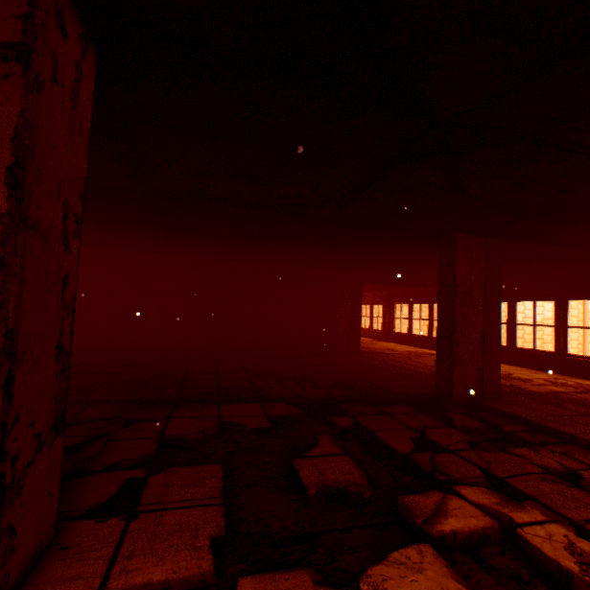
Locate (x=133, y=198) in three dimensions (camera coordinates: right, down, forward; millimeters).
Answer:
(-2185, -1310, 4136)

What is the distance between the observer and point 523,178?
3096 mm

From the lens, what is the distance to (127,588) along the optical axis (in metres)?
1.35

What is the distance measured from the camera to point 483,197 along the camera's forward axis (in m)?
3.54

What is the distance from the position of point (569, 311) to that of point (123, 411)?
69700 millimetres

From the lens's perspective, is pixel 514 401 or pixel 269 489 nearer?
pixel 269 489

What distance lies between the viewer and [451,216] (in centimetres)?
418

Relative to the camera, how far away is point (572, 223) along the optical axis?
14.1 ft

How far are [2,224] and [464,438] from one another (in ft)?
13.9

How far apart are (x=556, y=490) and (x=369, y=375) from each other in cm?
398

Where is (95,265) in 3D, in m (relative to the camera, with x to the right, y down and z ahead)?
(-5.31, -0.79, 8.09)

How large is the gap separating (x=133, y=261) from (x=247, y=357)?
13.4 ft

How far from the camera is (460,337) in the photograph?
4995 millimetres

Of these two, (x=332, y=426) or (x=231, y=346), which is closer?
(x=332, y=426)

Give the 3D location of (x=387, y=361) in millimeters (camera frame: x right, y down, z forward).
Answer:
(2572, 1858, 8617)

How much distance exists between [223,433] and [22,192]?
2797mm

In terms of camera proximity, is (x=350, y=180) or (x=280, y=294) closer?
(x=350, y=180)

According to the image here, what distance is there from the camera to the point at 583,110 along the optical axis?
196 centimetres

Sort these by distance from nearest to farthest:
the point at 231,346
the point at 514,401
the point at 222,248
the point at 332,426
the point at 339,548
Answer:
the point at 339,548 < the point at 332,426 < the point at 514,401 < the point at 222,248 < the point at 231,346

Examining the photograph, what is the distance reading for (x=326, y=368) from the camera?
6880 mm

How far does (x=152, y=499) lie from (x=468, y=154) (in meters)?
3.59

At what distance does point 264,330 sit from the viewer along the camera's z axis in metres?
9.18

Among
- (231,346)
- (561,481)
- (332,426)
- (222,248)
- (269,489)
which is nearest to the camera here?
(269,489)
